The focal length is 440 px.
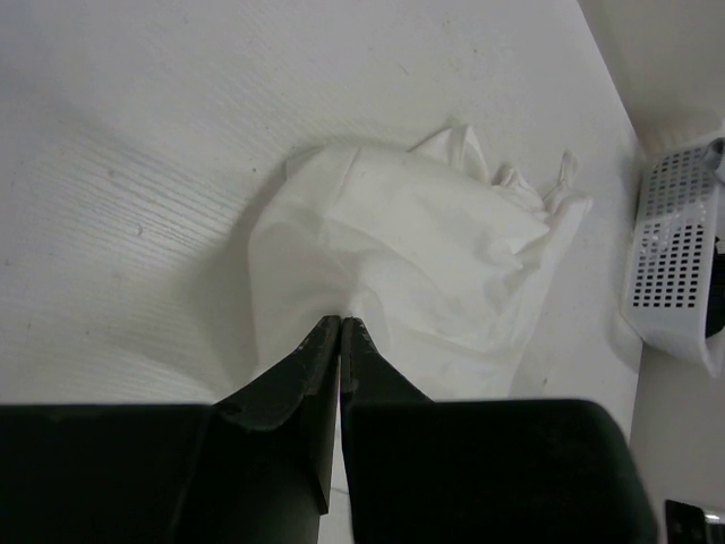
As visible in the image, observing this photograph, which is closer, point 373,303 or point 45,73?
point 45,73

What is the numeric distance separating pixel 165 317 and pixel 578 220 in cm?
42.5

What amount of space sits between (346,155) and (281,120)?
40mm

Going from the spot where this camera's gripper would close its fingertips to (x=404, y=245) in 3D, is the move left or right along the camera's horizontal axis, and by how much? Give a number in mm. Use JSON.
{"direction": "right", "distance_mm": 38}

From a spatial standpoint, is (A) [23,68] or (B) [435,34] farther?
(B) [435,34]

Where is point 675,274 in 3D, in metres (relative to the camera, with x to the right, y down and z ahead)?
(0.445, -0.005, 0.604)

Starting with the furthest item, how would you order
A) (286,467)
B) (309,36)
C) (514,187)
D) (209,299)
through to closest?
(514,187), (309,36), (209,299), (286,467)

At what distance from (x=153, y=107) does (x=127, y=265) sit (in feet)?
0.228

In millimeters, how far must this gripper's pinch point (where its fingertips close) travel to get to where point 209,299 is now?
89

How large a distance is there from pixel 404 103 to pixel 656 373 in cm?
73.9

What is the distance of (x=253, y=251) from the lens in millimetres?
221

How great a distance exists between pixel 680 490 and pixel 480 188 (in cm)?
69.2

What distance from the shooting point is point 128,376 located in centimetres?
18.7

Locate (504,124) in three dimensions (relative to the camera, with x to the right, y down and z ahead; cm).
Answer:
(13.6, -14.0, 39.8)

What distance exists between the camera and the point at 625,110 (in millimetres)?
668

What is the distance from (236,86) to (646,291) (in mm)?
643

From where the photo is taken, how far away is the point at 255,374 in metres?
0.230

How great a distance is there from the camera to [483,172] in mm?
350

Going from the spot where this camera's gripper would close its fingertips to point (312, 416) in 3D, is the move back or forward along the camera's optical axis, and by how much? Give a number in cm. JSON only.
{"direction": "back", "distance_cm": 8.0}

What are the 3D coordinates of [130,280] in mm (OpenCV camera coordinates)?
(-95, 1, 187)

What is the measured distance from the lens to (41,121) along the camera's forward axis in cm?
16.3

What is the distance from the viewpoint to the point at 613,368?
644 mm

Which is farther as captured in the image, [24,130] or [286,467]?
[24,130]

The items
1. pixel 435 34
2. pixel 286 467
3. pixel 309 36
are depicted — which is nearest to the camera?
pixel 286 467

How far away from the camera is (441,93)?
330 mm

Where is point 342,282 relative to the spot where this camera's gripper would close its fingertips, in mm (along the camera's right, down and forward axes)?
(-2, -14, 93)

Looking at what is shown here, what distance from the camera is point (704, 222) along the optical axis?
60.1 cm
